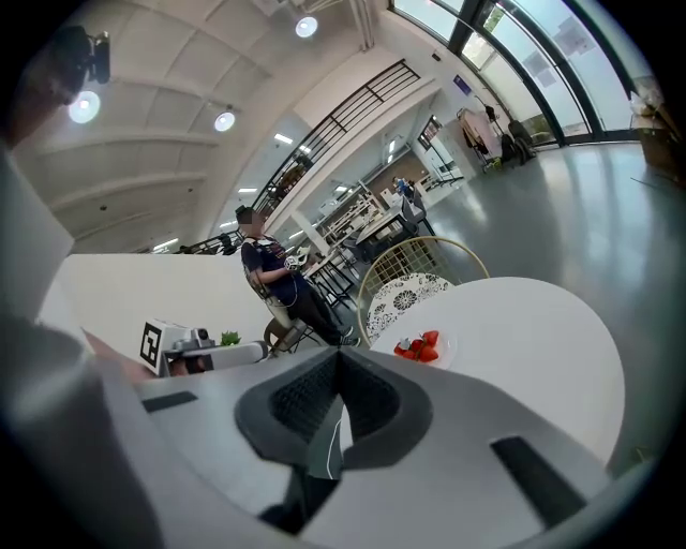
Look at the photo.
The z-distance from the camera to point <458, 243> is 21.1 in.
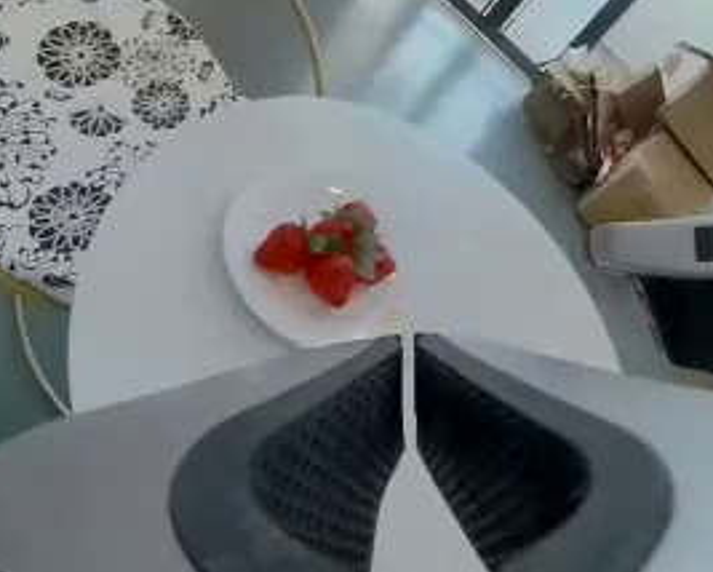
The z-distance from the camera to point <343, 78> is 74.1 in.
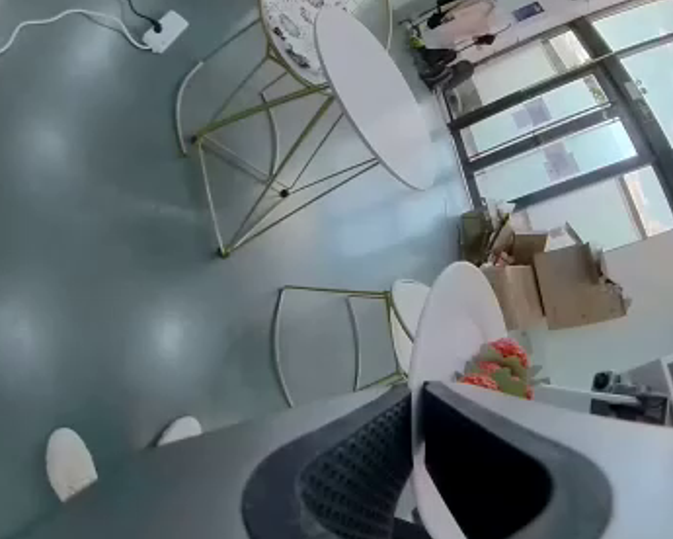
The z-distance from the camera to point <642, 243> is 80.8 in.
